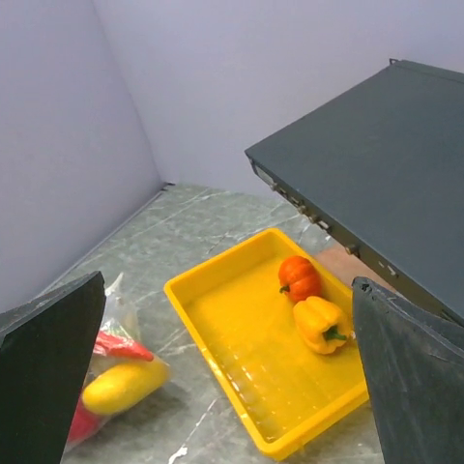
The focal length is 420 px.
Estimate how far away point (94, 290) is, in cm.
14.0
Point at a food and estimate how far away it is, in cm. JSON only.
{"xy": [322, 321], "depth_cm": 61.4}
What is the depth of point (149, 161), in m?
1.19
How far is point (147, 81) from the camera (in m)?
1.03
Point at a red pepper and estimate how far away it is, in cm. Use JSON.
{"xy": [111, 345], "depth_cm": 59.2}
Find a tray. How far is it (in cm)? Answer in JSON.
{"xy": [294, 389], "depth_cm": 61.2}
